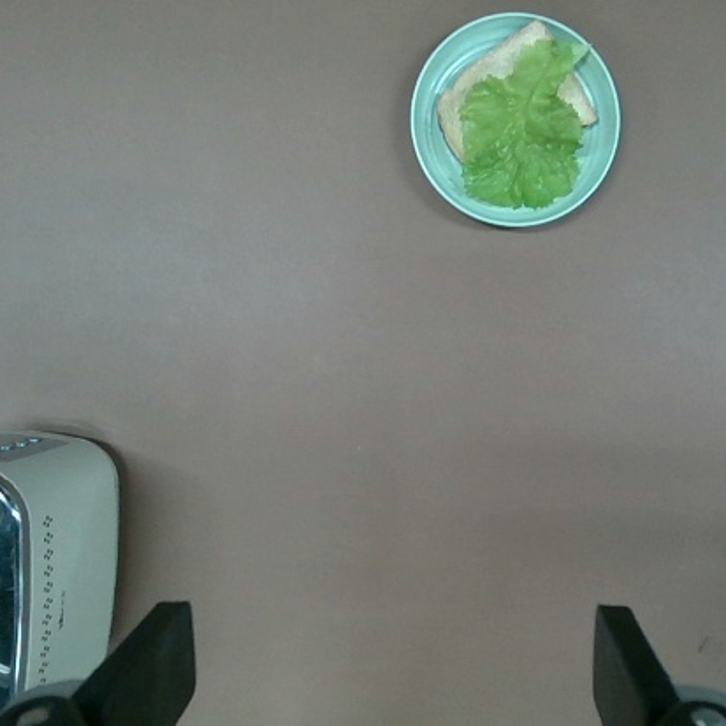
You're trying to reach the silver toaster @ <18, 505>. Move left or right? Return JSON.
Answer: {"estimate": "left"}
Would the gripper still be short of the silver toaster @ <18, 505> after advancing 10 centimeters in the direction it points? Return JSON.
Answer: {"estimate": true}
